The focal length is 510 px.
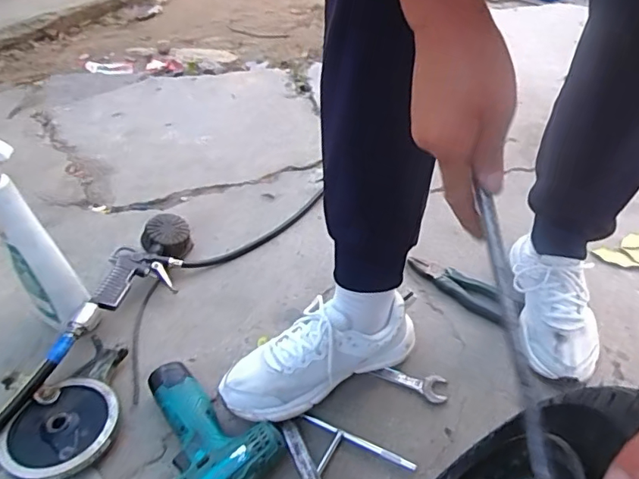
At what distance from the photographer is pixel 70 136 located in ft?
3.906

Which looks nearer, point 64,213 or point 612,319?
point 612,319

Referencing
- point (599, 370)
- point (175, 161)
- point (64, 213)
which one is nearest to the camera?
point (599, 370)

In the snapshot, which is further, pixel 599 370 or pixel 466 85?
pixel 599 370

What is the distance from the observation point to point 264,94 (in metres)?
1.286

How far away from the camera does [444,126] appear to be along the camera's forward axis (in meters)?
0.326

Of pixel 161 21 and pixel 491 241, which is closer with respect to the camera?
pixel 491 241

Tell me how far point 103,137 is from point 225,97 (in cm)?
30.7

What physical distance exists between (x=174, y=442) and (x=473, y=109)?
51.2 centimetres

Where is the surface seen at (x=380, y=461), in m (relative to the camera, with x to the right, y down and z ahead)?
(0.073, 0.260, 0.578)

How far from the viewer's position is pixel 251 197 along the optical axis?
0.939 m

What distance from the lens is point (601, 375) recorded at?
645mm

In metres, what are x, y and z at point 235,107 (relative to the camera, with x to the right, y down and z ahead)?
(-0.195, -0.316, 1.255)

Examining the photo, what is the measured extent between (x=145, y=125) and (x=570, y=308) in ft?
3.189

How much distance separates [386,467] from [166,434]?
0.265m

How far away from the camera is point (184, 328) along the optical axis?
0.729 meters

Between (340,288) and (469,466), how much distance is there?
25.2 centimetres

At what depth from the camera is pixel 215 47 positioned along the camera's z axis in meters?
1.601

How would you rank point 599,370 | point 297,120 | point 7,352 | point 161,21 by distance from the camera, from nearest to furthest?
point 599,370, point 7,352, point 297,120, point 161,21

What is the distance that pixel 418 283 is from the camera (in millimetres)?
768

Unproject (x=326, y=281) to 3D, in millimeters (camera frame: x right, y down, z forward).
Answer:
(14, 66, 787)

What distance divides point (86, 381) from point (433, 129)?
1.753ft

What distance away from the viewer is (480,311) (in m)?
0.716
